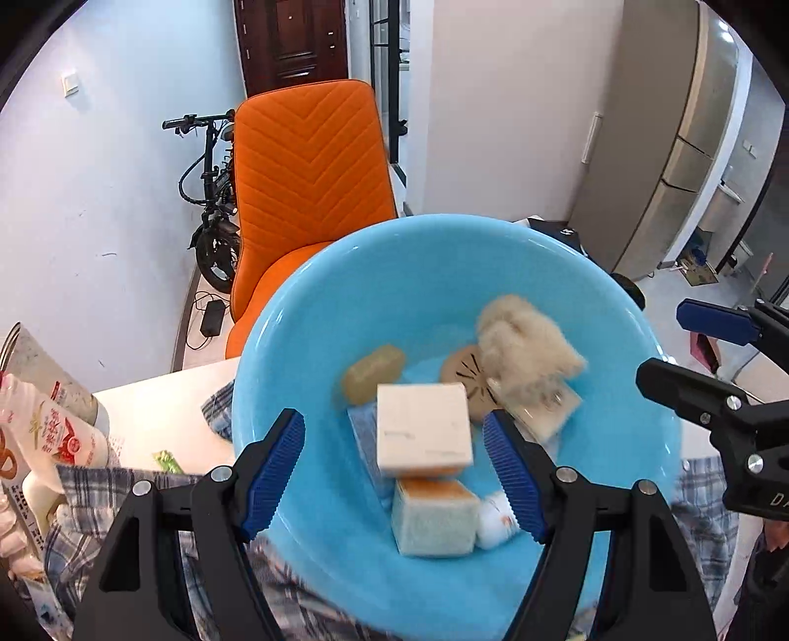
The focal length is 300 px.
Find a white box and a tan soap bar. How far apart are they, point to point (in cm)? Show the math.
White box: at (422, 432), depth ≈ 17.6 cm
Tan soap bar: at (373, 373), depth ≈ 24.2 cm
Difference in the image plane ≈ 4.4 cm
Depth difference = 24.2 - 17.6 = 6.6 cm
Straight-line distance = √(difference in the image plane² + depth difference²) = √(4.4² + 6.6²) = 7.9 cm
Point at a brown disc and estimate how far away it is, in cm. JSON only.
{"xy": [461, 368], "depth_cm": 26.8}
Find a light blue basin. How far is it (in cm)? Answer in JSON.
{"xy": [306, 316], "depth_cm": 19.6}
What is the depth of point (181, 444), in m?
0.231
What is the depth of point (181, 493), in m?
0.062
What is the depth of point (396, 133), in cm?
200.5
